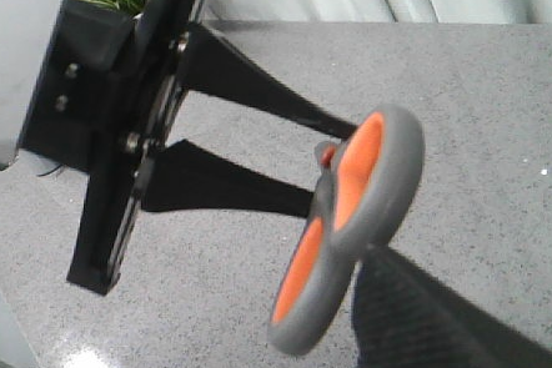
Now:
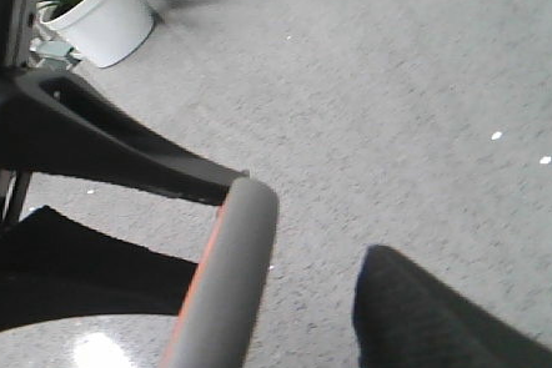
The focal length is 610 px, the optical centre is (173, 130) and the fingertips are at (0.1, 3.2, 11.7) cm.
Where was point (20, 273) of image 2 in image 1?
[187, 170]
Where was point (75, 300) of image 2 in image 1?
[224, 194]
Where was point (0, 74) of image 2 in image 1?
[185, 26]
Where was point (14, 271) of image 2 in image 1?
[182, 168]
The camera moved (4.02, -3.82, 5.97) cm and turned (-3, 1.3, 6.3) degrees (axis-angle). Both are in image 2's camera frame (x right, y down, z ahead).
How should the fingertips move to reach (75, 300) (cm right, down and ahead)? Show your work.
Match in image 1: (224, 194)
Lens distortion: small
Corrected for the turn = (224, 194) rotated by (3, -1.3, -6.3) degrees = (215, 157)
Disparity in y = 157 - 300 = -143 px
Pixels from centre = 157 - 130 = 27 px
Depth = (focal length · move down - pixels from centre · move ahead) / disparity = (610 · (-3.82) - 27 · 5.97) / (-143) = (-2330.2 - 161.19) / (-143) = -2491.39 / (-143) = 17.4 cm
Right of the camera = (x - centre x) · depth / focal length = (75 - 173) · 17.4 / 610 = -2.8 cm
Down from the camera = (y - centre y) · depth / focal length = (300 - 130) · 17.4 / 610 = 4.8 cm
Offset = (right, down, depth) - fingertips = (-2.8, 4.8, 17.4) - (0.1, 3.2, 11.7) = (-2.9, 1.6, 5.7) cm
Between the fingers? no
